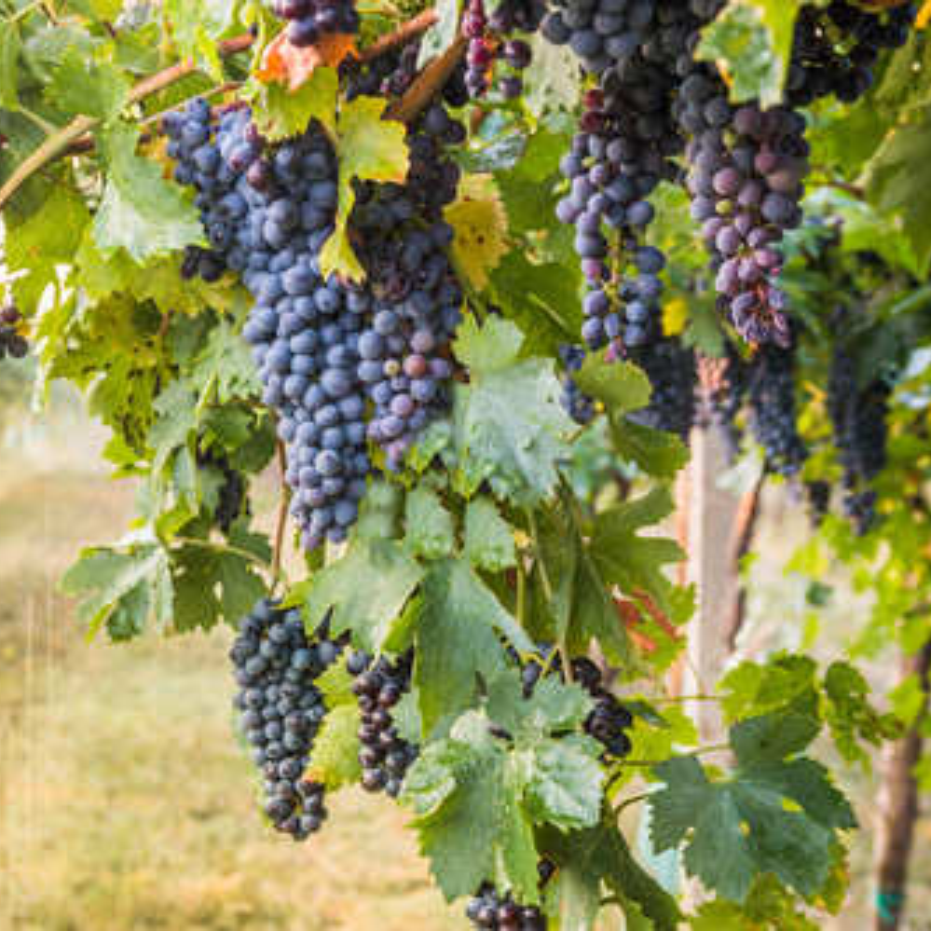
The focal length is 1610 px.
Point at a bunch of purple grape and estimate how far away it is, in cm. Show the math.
Position in the image: (283, 711)
Edges: (272, 602), (297, 840)
Apparent span = √((297 − 272)² + (840 − 602)²) = 239 px
Real span ≈ 15.8 cm
Depth = focal length × real span ÷ apparent span = 1610 × 15.8 ÷ 239 = 106.4 cm
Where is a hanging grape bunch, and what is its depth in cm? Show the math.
Position in the image: (325, 311)
Edges: (247, 110), (348, 535)
Apparent span = √((348 − 247)² + (535 − 110)²) = 437 px
Real span ≈ 23.7 cm
Depth = focal length × real span ÷ apparent span = 1610 × 23.7 ÷ 437 = 87.3 cm
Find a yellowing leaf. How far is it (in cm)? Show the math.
Position in the image: (367, 163)
Edges: (336, 272), (378, 99)
Apparent span = √((378 − 336)² + (272 − 99)²) = 178 px
Real span ≈ 9.2 cm
Depth = focal length × real span ÷ apparent span = 1610 × 9.2 ÷ 178 = 83.2 cm
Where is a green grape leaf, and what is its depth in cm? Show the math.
Position in the image: (753, 812)
Edges: (652, 828), (842, 795)
Apparent span = √((842 − 652)² + (828 − 795)²) = 193 px
Real span ≈ 11.1 cm
Depth = focal length × real span ÷ apparent span = 1610 × 11.1 ÷ 193 = 92.6 cm
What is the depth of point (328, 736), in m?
1.025
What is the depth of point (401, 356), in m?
0.871
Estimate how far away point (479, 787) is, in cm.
89.1
